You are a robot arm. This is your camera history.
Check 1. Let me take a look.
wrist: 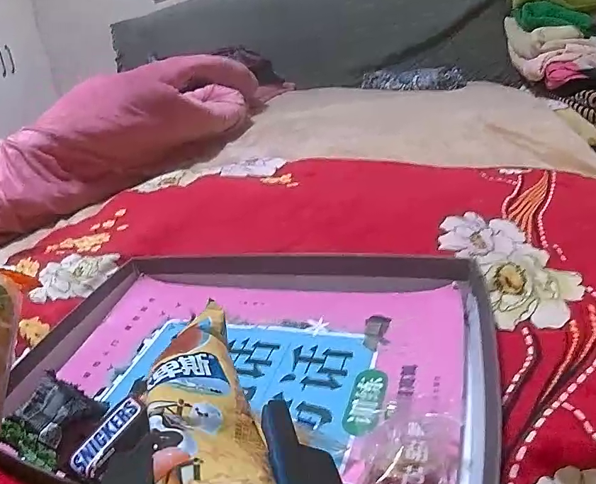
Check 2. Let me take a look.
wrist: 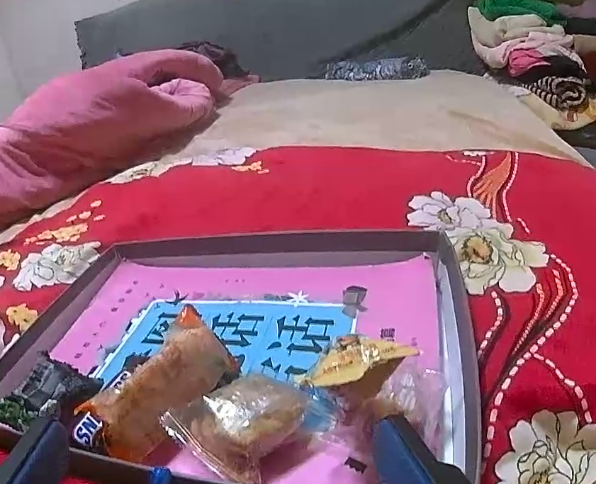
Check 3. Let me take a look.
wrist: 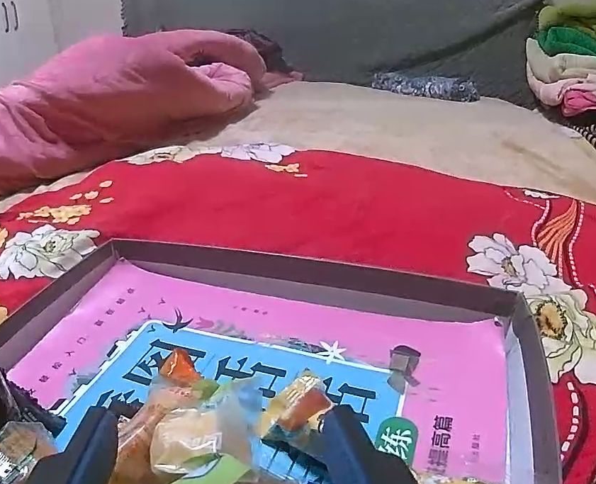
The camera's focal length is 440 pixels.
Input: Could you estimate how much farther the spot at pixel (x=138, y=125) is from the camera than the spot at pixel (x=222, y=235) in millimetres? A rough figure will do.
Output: 382
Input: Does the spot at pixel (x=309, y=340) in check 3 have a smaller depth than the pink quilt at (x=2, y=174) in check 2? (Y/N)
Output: Y.
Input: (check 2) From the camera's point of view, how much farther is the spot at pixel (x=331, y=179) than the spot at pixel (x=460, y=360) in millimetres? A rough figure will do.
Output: 327
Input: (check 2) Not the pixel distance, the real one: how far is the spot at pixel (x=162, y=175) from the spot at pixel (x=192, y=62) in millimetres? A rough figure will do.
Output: 857
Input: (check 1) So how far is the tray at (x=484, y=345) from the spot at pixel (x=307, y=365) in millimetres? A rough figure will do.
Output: 111
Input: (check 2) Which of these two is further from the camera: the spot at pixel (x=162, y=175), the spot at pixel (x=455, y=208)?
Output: spot at pixel (x=162, y=175)
